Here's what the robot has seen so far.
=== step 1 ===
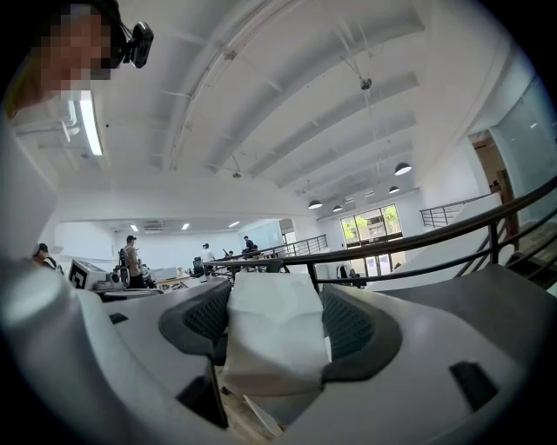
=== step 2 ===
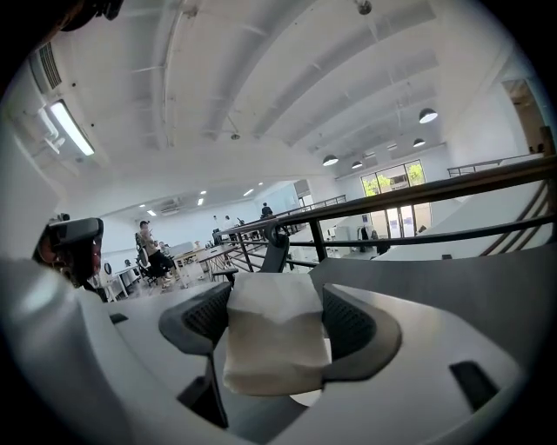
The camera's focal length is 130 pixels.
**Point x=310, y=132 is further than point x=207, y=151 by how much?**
1.01 m

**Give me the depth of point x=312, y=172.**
5.84 m

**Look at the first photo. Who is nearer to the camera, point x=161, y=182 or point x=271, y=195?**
point x=161, y=182

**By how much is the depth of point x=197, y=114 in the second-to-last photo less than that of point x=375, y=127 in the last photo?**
2.38 m

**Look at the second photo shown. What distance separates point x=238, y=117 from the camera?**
3.02 m

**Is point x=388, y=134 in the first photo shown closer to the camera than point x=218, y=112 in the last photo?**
no

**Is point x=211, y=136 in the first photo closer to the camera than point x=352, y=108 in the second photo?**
yes

